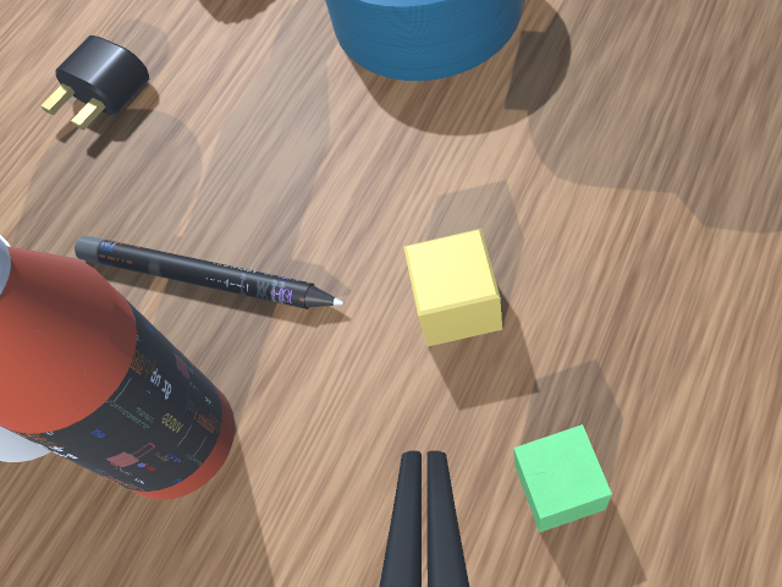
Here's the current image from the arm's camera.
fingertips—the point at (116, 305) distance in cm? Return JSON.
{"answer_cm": 13.0}
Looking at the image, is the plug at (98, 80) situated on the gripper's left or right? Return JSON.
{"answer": "left"}
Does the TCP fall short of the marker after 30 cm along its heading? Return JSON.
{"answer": false}
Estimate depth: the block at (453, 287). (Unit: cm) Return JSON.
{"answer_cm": 29.7}
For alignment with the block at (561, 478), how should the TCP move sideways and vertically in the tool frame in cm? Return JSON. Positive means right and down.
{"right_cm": 4.7, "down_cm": 9.0}
